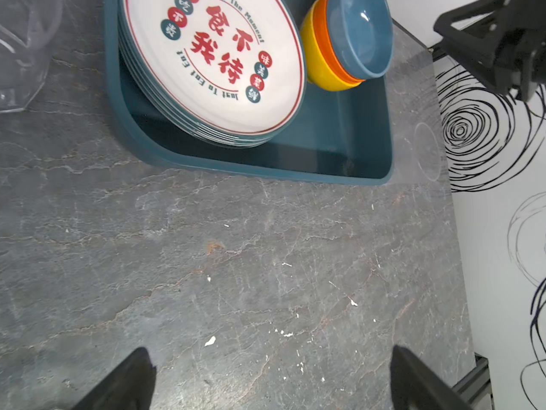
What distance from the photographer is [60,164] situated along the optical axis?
22.0cm

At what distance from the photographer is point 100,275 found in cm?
22.8

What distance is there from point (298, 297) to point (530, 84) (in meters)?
0.308

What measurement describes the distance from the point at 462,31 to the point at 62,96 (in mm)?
370

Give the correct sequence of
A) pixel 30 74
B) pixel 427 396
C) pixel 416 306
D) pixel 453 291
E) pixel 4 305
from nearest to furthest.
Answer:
pixel 427 396 → pixel 4 305 → pixel 30 74 → pixel 416 306 → pixel 453 291

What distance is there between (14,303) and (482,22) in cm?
46.0

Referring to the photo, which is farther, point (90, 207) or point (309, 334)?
point (309, 334)

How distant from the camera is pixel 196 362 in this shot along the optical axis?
0.871 ft

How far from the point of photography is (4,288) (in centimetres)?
19.3

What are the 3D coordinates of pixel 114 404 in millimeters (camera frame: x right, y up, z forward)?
(-39, -46, 72)

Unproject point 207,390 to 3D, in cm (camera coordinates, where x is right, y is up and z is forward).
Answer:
(-6.0, -16.0, 26.9)

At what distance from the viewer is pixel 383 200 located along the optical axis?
0.498m

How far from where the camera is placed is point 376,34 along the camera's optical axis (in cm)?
37.8

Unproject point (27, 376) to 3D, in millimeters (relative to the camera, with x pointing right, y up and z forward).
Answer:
(-166, -107, 195)

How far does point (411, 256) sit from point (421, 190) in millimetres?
139

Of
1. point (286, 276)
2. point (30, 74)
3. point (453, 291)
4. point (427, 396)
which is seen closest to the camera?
point (427, 396)

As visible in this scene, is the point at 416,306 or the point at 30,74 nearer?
the point at 30,74

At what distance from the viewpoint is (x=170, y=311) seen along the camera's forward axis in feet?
0.844

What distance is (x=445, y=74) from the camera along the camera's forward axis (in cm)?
75.9

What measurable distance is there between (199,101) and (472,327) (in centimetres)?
78.5

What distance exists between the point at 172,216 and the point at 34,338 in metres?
0.125

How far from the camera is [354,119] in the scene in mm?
437

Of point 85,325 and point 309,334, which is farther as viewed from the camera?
point 309,334
